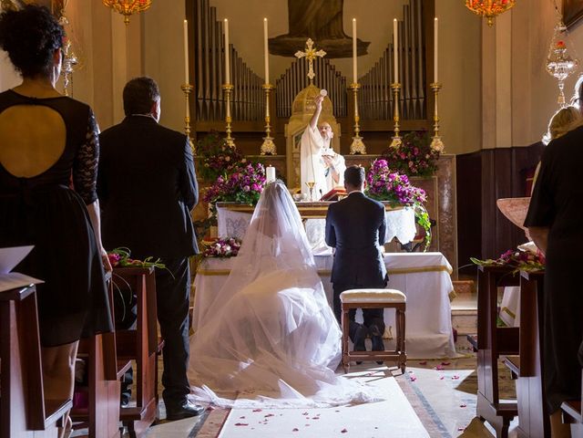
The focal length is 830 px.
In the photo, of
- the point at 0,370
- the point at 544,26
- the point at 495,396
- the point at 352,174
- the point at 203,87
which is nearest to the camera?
the point at 0,370

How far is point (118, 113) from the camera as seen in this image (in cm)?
1206

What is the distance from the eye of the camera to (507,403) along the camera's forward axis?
4.64 metres

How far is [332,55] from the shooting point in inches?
530

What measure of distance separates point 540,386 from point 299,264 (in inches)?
125

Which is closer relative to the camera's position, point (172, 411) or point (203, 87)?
point (172, 411)

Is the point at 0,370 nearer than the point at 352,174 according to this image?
Yes

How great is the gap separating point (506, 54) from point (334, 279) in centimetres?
616

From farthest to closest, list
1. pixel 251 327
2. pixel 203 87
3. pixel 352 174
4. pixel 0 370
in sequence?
pixel 203 87, pixel 352 174, pixel 251 327, pixel 0 370

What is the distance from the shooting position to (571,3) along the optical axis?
9555mm

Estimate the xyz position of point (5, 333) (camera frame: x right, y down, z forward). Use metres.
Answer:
(-0.90, 0.36, 2.62)

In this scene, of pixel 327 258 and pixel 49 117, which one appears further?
pixel 327 258

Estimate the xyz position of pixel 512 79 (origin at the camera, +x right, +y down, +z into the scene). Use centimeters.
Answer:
(320, -201, 1201)

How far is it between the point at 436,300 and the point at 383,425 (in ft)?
9.17

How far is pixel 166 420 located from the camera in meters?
5.23

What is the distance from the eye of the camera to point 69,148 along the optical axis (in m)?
3.14

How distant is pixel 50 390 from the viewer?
3111mm

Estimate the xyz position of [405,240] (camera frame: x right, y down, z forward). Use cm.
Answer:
(122, 23, 887)

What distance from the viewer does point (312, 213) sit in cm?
885

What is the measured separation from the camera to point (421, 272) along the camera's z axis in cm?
779

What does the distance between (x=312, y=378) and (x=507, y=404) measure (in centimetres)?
175

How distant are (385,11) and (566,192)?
1071 cm

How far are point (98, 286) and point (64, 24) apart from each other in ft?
21.7
